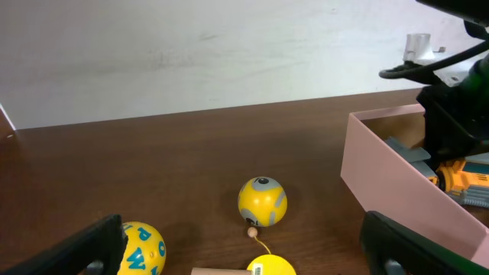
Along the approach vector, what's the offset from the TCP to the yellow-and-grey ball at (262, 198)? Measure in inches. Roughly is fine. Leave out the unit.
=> 6
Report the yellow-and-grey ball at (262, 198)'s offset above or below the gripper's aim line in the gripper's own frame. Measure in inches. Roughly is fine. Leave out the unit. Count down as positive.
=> 4
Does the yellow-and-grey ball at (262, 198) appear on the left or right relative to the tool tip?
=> right
